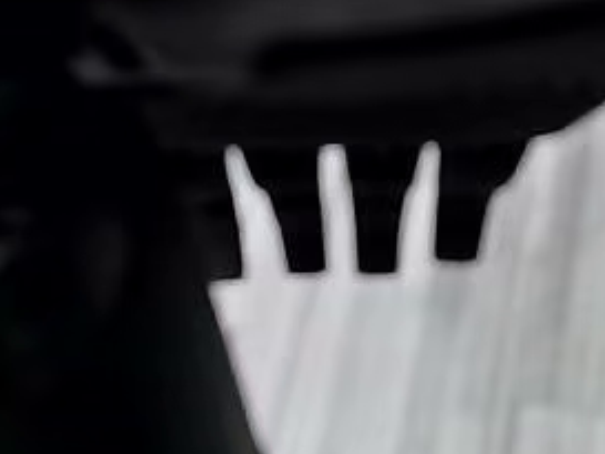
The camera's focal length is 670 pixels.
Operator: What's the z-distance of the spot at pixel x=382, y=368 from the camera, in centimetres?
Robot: 68.1 centimetres
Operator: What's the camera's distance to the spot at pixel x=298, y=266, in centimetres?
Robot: 14.9 centimetres
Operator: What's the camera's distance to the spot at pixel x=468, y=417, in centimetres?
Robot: 63.2 centimetres
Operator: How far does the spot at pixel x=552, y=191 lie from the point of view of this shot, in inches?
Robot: 28.1 inches
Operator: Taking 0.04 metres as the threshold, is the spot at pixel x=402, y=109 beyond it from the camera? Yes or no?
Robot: yes
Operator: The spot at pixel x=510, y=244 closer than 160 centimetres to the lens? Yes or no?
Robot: yes
